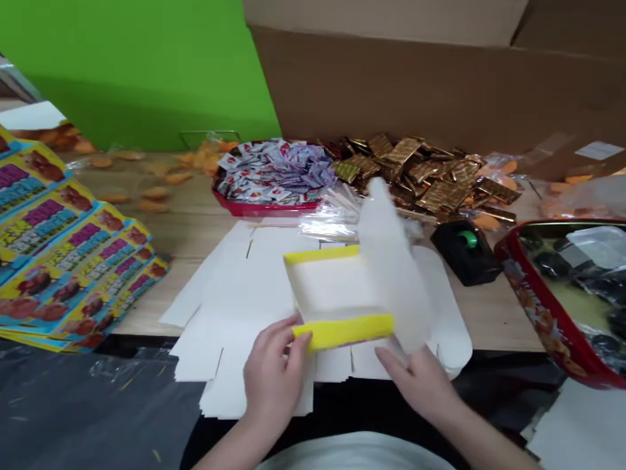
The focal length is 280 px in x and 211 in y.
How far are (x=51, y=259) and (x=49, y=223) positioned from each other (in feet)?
0.175

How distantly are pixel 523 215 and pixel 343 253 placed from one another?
45.0cm

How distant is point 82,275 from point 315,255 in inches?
12.53

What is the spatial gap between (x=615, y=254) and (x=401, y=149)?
498 millimetres

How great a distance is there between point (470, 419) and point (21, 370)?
157.6cm

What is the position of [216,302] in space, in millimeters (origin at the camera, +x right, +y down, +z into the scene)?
(-154, 146, 472)

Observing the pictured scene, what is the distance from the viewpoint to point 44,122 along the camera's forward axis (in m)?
0.731

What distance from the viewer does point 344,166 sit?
1.989 ft

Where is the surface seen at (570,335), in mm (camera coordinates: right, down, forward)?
(361, 187, 354)

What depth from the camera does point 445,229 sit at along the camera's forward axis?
1.718 ft

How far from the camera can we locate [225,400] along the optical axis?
14.84 inches

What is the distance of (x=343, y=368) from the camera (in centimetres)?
38.7

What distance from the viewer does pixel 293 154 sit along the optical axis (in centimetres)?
67.2

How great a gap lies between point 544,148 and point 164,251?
2.820 ft

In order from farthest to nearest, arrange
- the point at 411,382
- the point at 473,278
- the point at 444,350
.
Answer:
the point at 473,278
the point at 444,350
the point at 411,382

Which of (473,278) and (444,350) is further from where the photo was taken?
(473,278)

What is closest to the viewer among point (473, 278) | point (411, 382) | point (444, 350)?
point (411, 382)

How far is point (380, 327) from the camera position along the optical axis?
1.162 feet

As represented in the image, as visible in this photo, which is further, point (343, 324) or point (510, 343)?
point (510, 343)

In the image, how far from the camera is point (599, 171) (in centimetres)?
59.9

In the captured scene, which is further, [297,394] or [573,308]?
[573,308]

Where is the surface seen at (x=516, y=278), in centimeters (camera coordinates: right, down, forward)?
(36.7, 10.4, 46.7)

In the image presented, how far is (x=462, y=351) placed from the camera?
388 mm
